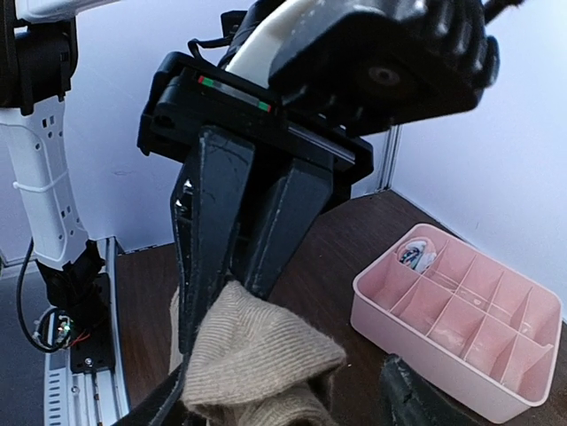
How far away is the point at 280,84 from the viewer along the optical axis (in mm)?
75

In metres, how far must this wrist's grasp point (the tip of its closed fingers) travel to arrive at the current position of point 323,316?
0.368

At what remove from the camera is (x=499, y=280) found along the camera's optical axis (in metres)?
0.422

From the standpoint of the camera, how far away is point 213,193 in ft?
0.310

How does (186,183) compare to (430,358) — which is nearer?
(186,183)

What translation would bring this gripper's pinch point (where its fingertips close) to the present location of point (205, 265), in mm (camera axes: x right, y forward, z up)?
(-28, 1, 37)

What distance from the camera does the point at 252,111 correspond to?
0.105 metres

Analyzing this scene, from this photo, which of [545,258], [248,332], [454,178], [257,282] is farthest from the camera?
[454,178]

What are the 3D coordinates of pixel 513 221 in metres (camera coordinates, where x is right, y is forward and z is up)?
(0.480, 0.515, -0.022)

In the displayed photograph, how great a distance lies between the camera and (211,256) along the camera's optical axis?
0.094 meters

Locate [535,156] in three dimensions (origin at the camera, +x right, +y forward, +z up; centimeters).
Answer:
(48.8, 44.5, 10.7)

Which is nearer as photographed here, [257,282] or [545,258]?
[257,282]

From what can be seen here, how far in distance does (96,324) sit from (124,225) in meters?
0.261

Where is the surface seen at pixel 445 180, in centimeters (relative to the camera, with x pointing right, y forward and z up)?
(38.7, 66.9, 7.4)

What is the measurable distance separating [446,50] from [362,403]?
0.388 metres

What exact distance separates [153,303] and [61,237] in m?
0.209

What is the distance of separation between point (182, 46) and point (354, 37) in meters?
0.528

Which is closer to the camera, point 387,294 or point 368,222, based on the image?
point 387,294

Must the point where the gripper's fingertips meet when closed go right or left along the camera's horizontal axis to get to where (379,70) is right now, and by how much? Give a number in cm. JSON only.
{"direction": "right", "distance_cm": 1.8}

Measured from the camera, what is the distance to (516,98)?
45.1 centimetres

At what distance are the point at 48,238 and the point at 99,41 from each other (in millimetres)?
349

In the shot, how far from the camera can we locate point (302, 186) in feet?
0.359

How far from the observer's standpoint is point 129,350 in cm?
35.9

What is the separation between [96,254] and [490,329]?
1.858ft

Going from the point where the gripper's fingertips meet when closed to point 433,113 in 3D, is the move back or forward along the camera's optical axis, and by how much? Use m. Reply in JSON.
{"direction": "back", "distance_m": 0.028}

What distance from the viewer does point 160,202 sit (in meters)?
0.592

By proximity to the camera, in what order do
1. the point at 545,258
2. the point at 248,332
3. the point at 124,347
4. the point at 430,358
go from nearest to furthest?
the point at 248,332
the point at 430,358
the point at 124,347
the point at 545,258
